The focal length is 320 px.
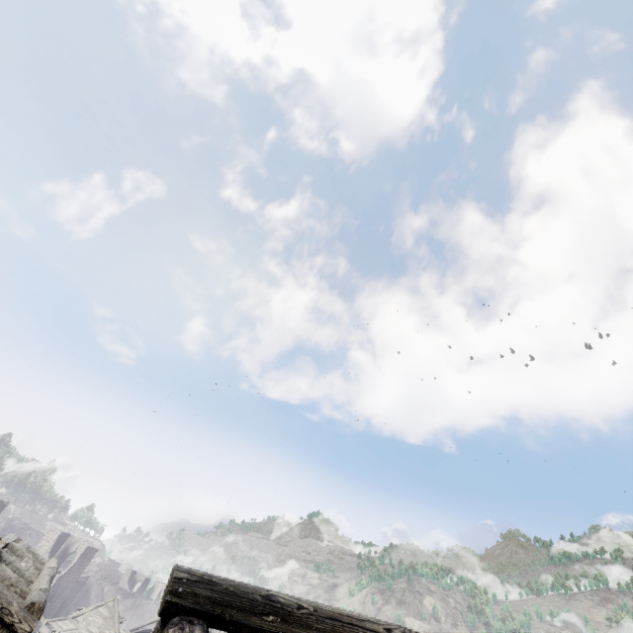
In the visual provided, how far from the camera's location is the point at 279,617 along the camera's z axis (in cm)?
360

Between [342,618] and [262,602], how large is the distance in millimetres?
1075

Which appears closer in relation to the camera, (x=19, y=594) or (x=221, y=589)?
(x=221, y=589)

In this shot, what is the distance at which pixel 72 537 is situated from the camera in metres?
52.8

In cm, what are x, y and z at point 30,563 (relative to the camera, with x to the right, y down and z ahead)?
(-1148, 989, 1269)

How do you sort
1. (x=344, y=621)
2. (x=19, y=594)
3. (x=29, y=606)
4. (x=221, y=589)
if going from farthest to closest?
(x=19, y=594), (x=29, y=606), (x=344, y=621), (x=221, y=589)

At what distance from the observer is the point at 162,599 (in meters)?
3.44

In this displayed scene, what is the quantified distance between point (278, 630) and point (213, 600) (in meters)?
0.83

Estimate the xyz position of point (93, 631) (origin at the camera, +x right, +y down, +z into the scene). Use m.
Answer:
(-22.44, 31.69, 31.84)

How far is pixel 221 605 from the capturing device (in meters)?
3.43

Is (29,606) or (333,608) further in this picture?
(29,606)

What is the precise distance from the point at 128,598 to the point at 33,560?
3437 inches

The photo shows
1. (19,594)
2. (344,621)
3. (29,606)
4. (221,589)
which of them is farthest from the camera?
(19,594)

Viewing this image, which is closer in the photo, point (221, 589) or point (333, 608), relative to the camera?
point (221, 589)

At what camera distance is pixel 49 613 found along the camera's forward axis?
4594 centimetres

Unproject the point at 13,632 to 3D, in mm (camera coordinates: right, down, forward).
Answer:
(-7614, 7937, 7949)

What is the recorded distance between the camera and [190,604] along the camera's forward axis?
3.35 metres

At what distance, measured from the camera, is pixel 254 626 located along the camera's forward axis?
11.4 feet

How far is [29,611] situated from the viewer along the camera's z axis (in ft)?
27.3

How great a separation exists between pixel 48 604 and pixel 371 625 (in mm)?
64477

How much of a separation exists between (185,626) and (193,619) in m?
0.12

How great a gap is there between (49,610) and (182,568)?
68.8 metres

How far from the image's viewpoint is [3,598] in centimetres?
812
